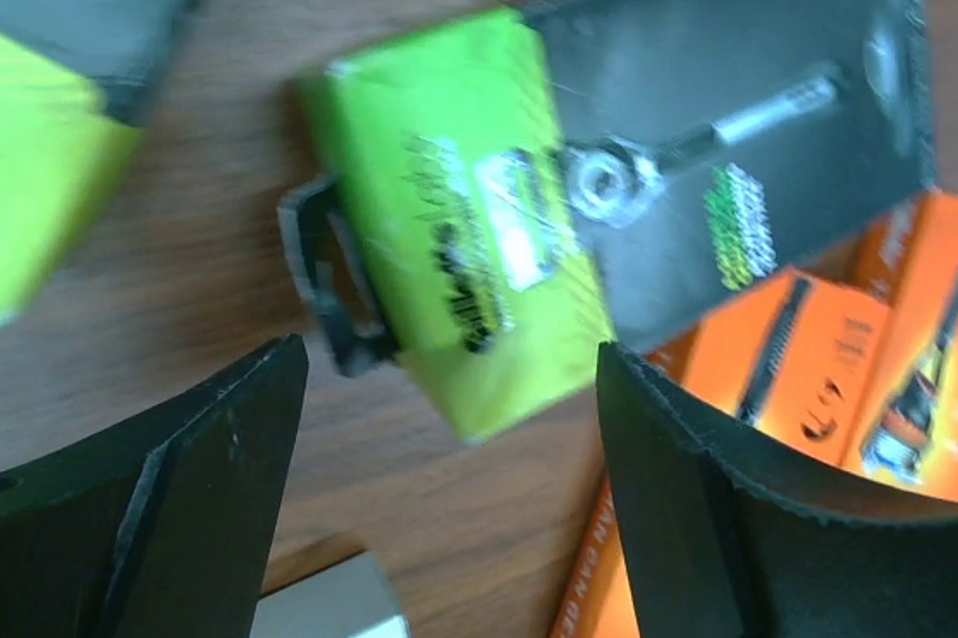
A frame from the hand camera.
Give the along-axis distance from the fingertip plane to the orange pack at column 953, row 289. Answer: 3.8 inches.
